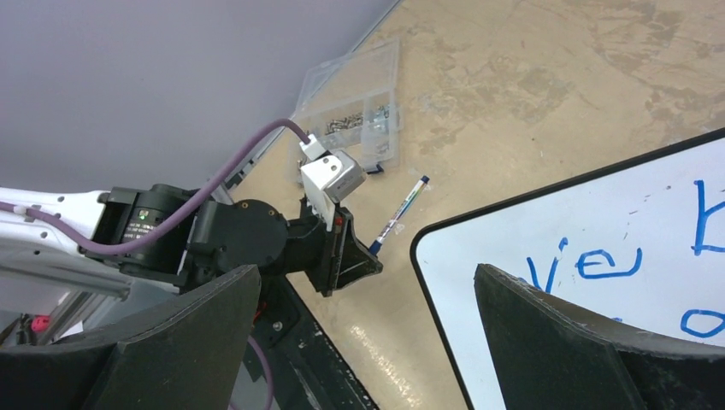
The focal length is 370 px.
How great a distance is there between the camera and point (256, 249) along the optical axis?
312 mm

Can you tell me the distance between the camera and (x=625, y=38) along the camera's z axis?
0.487 meters

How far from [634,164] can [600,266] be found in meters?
0.077

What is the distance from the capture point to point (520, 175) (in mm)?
482

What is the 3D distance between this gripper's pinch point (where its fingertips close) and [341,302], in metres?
0.398

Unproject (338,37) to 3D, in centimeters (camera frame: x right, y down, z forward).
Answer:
(-6.4, -35.3, 75.4)

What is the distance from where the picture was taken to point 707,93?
16.48 inches

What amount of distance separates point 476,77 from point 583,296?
0.400m

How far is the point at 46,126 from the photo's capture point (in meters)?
0.542

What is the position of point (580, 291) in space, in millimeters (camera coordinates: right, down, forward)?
(160, 62, 278)

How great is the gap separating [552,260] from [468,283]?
6.6cm

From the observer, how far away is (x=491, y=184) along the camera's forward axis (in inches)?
19.47

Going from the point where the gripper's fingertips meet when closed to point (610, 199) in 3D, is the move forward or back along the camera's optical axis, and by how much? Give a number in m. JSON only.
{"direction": "forward", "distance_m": 0.113}

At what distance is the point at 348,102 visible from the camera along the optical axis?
25.49 inches

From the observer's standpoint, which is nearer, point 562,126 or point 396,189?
point 562,126

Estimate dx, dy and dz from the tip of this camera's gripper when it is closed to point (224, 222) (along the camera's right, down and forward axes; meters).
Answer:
(-0.117, -0.016, 0.154)

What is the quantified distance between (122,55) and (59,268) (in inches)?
15.46

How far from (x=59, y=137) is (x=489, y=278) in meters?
0.685

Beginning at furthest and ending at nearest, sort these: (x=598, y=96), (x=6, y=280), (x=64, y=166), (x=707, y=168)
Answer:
(x=6, y=280) > (x=64, y=166) > (x=598, y=96) > (x=707, y=168)

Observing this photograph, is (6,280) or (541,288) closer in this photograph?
(541,288)

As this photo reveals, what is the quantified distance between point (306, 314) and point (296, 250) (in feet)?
0.681

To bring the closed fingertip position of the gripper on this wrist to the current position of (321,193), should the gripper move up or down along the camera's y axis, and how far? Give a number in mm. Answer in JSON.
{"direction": "up", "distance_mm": 42}

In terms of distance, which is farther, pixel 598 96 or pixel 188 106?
pixel 188 106

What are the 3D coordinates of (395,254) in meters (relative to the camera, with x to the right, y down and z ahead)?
(0.036, 0.062, 0.521)

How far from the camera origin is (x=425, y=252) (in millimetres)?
310

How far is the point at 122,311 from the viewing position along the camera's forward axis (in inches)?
29.59

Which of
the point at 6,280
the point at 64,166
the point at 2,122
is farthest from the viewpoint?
the point at 6,280
